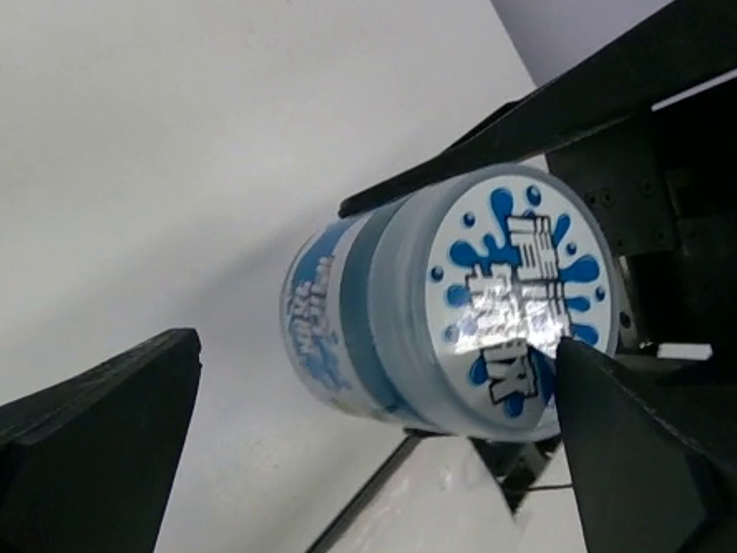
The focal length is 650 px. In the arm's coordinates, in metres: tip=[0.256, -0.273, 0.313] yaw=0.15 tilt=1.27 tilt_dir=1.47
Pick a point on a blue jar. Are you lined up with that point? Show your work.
Blue jar: pixel (429, 306)
Spot straight below the gripper: (371, 347)
Offset right in the image ≈ 0.000 m
Offset up in the image ≈ 0.006 m
Image right, in the arm's axes = (cos(yaw), sin(yaw)) = (cos(0.15), sin(0.15)) = (0.989, 0.149)
Image up, in the arm's axes = (-sin(yaw), cos(yaw)) = (-0.149, 0.989)
Move = offset right × image right + offset up × image up = 0.000 × (0.989, 0.149) + 0.006 × (-0.149, 0.989) = (-0.001, 0.006) m
Target = tip + move = (0.256, -0.273) + (-0.001, 0.006) = (0.255, -0.267) m
Distance to move = √((-0.001)² + 0.006²) = 0.006 m
Lined up (within 0.02 m)? 0.006 < 0.02, so yes
